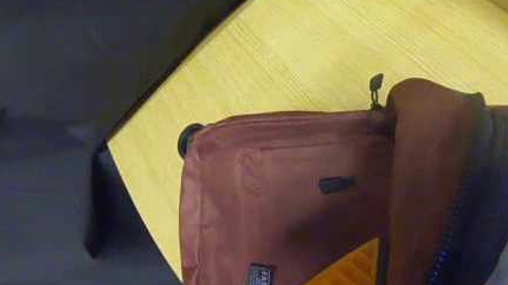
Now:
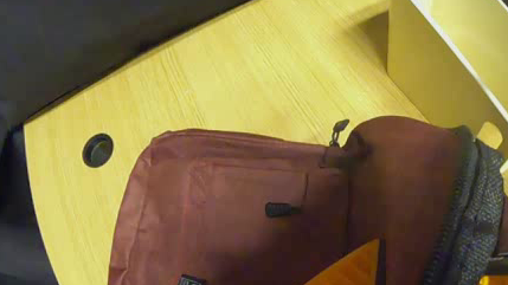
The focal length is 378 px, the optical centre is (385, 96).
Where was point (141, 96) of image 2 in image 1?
[222, 74]
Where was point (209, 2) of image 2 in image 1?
out of view
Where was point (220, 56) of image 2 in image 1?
[293, 12]
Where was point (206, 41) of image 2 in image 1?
[273, 3]
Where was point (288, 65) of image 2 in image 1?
[366, 4]
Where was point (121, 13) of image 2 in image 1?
out of view
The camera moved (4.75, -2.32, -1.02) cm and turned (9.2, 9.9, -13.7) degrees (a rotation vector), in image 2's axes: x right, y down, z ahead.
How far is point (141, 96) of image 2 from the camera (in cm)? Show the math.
Same point in image 1: (222, 74)
Lens distortion: too large to triangulate
Estimated depth ≈ 44.4 cm
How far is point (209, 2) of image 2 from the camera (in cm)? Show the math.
Same point in image 1: out of view, so can't triangulate
Estimated depth ≈ 46.2 cm
